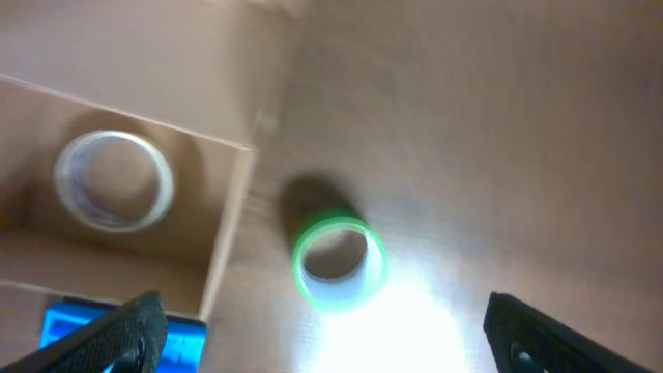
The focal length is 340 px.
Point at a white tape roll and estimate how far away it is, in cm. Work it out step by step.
Pixel: (73, 165)
Edge pixels: (55, 181), (173, 181)
Size in pixels = 173 − 55 = 118 px
True size ≈ 10.5 cm
Depth = focal length × true size / size in pixels = 340 × 10.5 / 118 = 30.3 cm
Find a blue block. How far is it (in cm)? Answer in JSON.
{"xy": [67, 316], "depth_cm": 31.0}
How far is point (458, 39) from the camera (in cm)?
34.7
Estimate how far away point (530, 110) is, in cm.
37.2
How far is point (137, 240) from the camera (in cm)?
32.7
